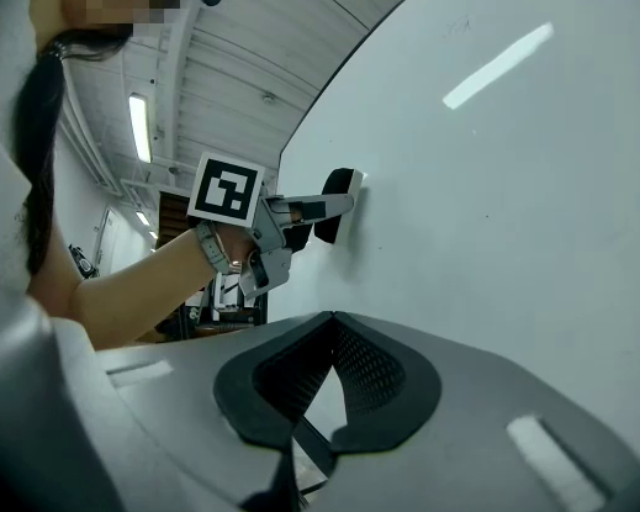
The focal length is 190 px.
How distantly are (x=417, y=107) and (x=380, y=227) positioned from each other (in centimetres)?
15.9

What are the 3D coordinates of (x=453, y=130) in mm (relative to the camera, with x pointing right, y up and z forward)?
(132, 123, 131)

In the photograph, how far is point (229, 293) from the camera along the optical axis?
11.156 ft

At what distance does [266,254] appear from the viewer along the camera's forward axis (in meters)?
0.210

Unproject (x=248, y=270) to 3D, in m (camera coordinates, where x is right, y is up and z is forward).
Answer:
(-0.086, -0.019, 0.220)

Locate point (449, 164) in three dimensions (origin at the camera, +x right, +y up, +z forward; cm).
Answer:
(12.4, 8.5, 14.0)

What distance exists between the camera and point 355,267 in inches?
10.12

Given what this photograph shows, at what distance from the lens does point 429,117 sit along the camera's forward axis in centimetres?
15.2

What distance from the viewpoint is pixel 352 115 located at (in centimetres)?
27.9

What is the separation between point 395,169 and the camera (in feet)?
0.654

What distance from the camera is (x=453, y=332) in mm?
138

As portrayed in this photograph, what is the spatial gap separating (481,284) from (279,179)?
0.672 meters

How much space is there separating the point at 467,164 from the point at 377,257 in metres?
0.142

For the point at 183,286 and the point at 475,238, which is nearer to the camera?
the point at 475,238

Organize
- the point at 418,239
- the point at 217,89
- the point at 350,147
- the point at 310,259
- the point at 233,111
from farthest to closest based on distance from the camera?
the point at 233,111, the point at 217,89, the point at 310,259, the point at 350,147, the point at 418,239

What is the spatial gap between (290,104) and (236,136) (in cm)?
82.8

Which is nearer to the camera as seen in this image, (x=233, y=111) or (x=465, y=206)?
(x=465, y=206)

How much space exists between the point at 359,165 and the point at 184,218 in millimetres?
4237

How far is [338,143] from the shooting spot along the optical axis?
12.31 inches

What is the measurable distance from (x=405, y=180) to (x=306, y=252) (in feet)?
0.828

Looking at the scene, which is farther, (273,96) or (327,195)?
(273,96)

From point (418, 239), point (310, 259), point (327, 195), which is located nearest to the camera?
point (418, 239)

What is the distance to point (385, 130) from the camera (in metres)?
0.212
